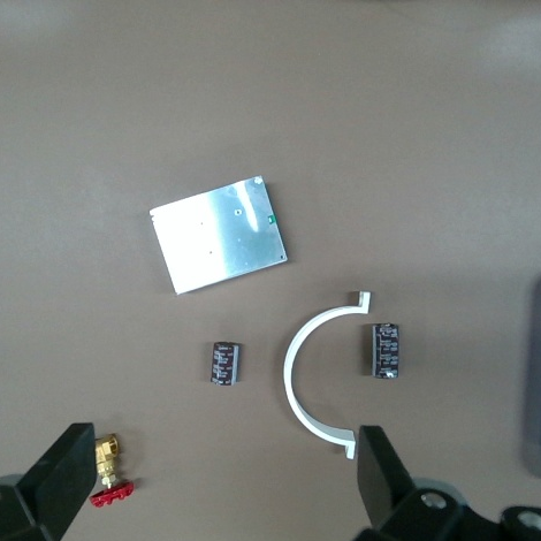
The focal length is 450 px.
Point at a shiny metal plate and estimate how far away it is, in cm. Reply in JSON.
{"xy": [219, 235], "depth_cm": 49.5}
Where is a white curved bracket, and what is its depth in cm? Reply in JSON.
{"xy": [338, 436], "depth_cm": 53.2}
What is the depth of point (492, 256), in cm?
53.7
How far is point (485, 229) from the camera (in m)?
0.54
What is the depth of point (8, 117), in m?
0.52
